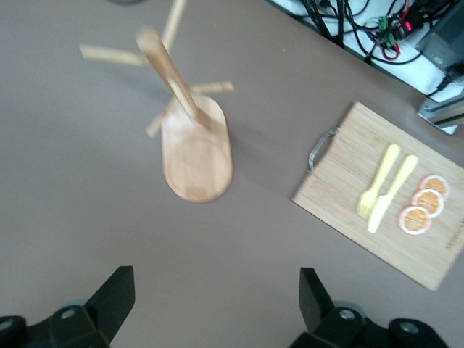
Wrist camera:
Operator: How far must the end effector move forward until its tips are level with the wooden mug tree? Give it in centimetres. Just the number.
Robot: 41.6
Operator: Would you say the wooden cutting board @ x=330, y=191 is left or right of the gripper?
Robot: right
Operator: In the gripper's own frame, what is the left/right and up/down move toward the wooden mug tree? Give it in centimetres.
Robot: left: 6.5; up: 6.6
